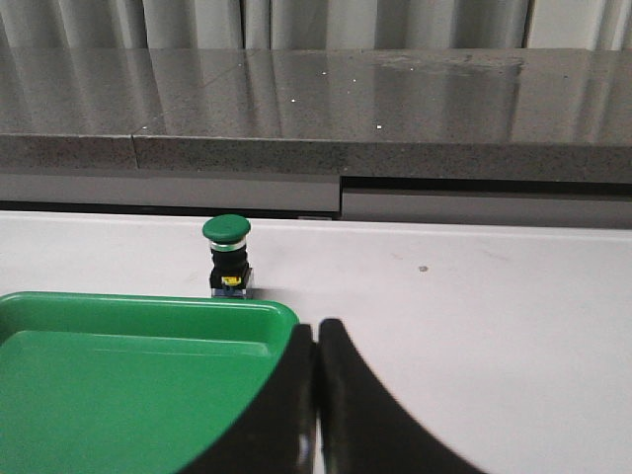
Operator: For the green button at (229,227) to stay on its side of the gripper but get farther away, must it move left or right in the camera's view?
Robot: left
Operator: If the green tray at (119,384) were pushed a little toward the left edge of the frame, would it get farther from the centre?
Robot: yes
